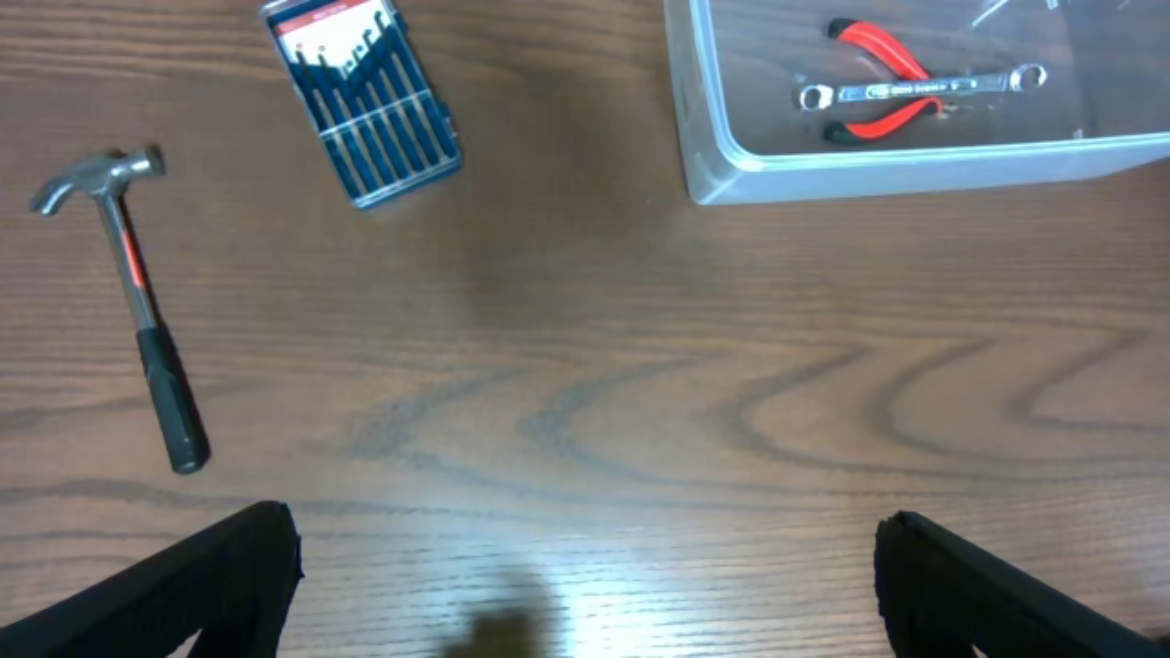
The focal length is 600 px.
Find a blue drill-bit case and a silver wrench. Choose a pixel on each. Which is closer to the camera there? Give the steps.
Blue drill-bit case: pixel (384, 125), depth ≈ 34.5 cm
Silver wrench: pixel (818, 97), depth ≈ 38.3 cm
Depths: 34.5 < 38.3
Closer to the camera: blue drill-bit case
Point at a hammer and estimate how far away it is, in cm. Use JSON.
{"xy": [103, 174], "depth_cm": 32.8}
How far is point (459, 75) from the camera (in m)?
0.364
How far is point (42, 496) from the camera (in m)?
0.314
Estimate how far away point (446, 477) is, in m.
0.337
